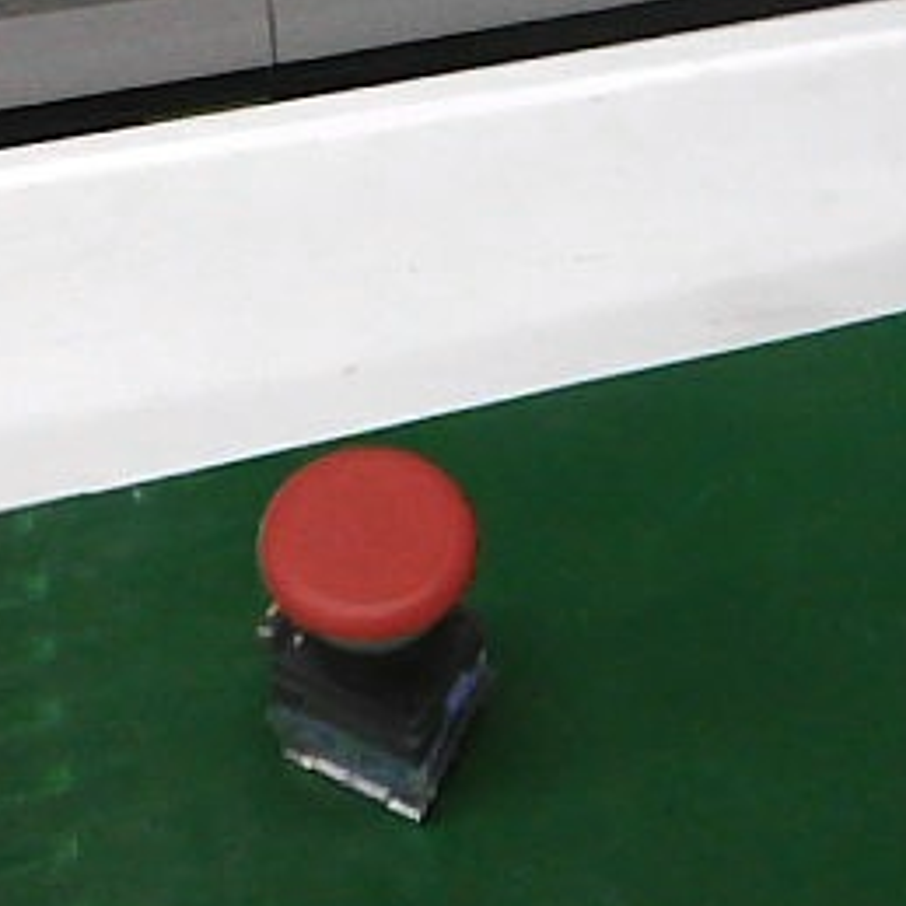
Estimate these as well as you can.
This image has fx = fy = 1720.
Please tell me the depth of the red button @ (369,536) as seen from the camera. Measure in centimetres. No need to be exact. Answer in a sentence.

The depth is 30cm.

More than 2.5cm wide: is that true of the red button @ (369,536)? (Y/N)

Y.

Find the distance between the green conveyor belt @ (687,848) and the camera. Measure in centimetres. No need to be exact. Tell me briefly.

Maybe 34cm.

